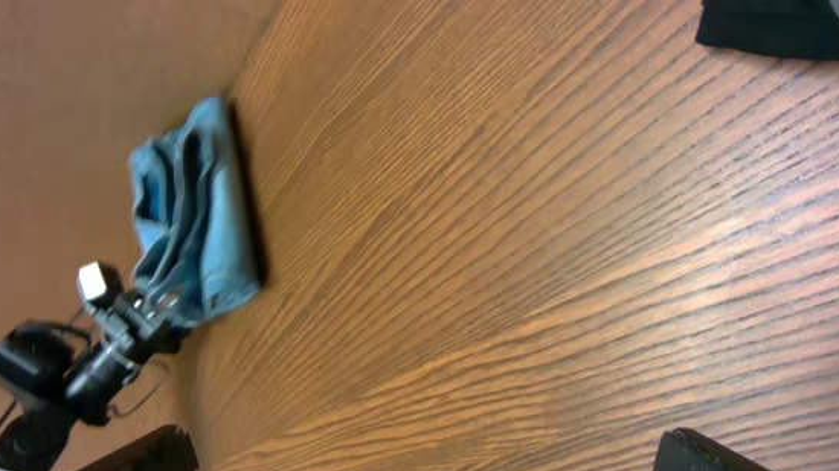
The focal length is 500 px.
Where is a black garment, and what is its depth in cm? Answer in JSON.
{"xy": [769, 28], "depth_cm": 18.8}
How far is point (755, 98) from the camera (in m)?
0.207
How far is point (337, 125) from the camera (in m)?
0.415
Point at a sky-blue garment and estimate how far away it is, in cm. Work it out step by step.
Position in the image: (196, 269)
Opposite edges: (170, 133), (204, 319)
Span in pixels = √((204 - 170)² + (319 - 133)²) = 189 px
True span ≈ 19.8 cm
Depth = focal length × true span / span in pixels = 500 × 19.8 / 189 = 52.4 cm
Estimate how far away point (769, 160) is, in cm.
20.5
